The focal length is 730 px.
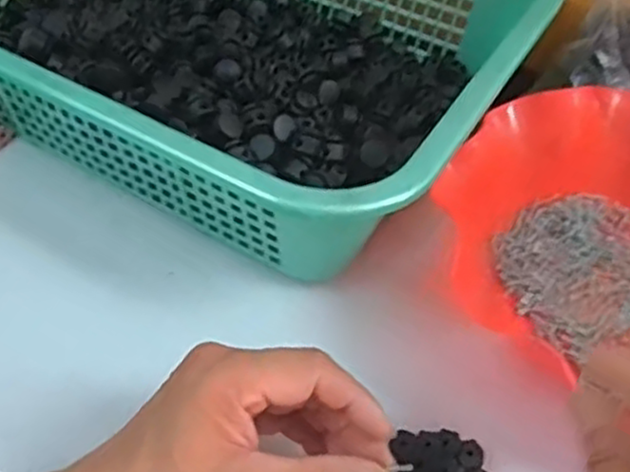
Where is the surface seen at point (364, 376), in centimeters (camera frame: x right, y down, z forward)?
(2.5, 7.6, 40.0)

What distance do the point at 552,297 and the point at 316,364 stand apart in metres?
0.19

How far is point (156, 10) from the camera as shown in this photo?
0.52 metres

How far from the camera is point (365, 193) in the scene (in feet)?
1.12

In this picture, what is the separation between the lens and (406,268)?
41.3 centimetres

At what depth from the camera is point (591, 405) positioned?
0.29 meters

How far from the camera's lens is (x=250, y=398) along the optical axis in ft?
0.94

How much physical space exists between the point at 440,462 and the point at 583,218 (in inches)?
7.44

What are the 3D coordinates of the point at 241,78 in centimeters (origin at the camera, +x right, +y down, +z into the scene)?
(-4.4, -9.3, 43.0)

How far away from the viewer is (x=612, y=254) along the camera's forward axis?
0.45m

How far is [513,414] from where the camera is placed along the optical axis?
14.85 inches

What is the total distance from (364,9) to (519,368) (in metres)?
0.31

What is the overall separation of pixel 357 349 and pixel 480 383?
0.214 feet

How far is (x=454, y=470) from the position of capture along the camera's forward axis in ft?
1.17

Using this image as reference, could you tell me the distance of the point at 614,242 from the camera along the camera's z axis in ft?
1.50

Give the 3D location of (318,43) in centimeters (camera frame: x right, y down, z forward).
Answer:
(0.1, -14.0, 53.4)

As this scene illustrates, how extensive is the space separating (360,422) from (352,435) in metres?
0.02
